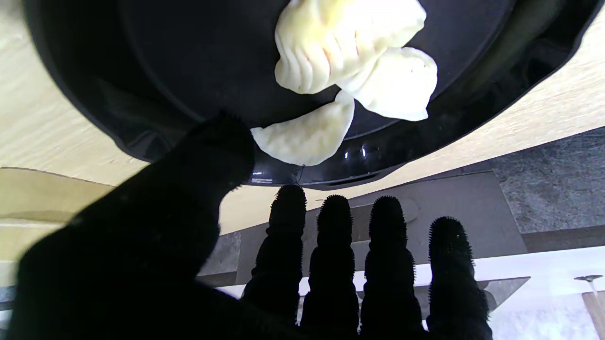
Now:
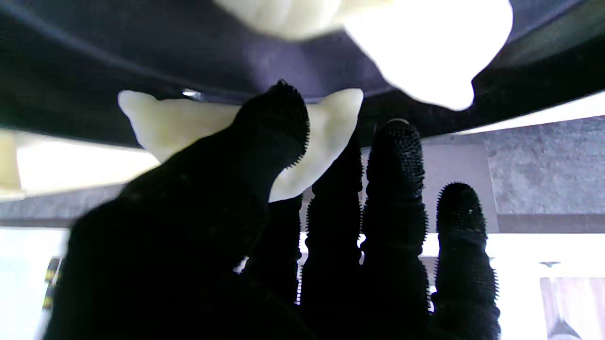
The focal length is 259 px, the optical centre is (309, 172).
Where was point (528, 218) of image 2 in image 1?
[554, 235]
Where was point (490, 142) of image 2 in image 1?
[498, 170]
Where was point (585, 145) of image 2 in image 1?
[591, 160]
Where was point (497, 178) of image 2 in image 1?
[513, 201]
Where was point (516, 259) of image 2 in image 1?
[552, 277]
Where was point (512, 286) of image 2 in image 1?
[555, 305]
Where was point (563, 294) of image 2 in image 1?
out of view
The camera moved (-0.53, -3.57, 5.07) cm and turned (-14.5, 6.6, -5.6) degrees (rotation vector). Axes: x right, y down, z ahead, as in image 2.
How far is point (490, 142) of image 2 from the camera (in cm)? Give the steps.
Match in image 1: (498, 170)
Lens distortion: small
Without the rotation = (498, 170) rotated by (14.5, -6.6, 5.6) degrees = (462, 122)
Disparity in x = 462 - 490 = -28 px
Pixels from centre = 462 - 309 = 153 px
Depth = (focal length × move right - pixels from centre × move ahead) / disparity = (259 × (-0.53) - 153 × 5.07) / (-28) = (-137.27 - 775.71) / (-28) = -912.98 / (-28) = 32.6 cm
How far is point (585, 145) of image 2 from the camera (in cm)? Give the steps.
Match in image 1: (591, 160)
Lens distortion: too large to triangulate
Estimated depth ≈ 31.0 cm
